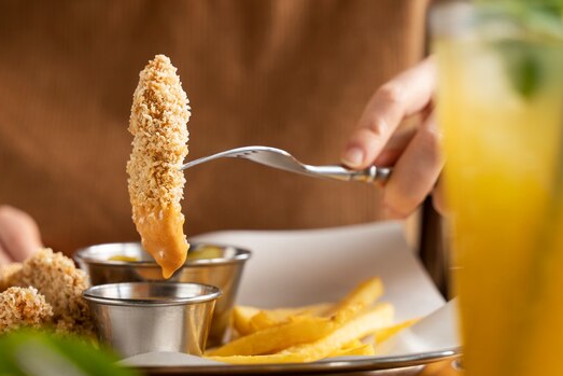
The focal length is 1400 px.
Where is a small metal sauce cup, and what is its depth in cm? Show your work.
Location: (193, 270)
Opposite edges: (74, 255), (236, 286)
Apparent span = sqrt((236 - 74)^2 + (286 - 255)^2) = 165 px
True span: about 8.1 cm
Depth = focal length * true span / apparent span = 1400 * 8.1 / 165 = 68.7 cm
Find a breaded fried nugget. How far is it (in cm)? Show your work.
Location: (159, 163)
Opposite edges: (157, 55), (166, 277)
Apparent span = sqrt((166 - 157)^2 + (277 - 55)^2) = 222 px
True span: about 9.1 cm
Depth = focal length * true span / apparent span = 1400 * 9.1 / 222 = 57.4 cm
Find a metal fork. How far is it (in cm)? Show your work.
Location: (294, 165)
Opposite edges: (186, 163), (389, 176)
Apparent span = sqrt((389 - 186)^2 + (176 - 163)^2) = 203 px
True span: about 9.5 cm
Depth = focal length * true span / apparent span = 1400 * 9.5 / 203 = 65.5 cm
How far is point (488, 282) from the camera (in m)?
0.408
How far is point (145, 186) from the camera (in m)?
0.576
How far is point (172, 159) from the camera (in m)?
0.575
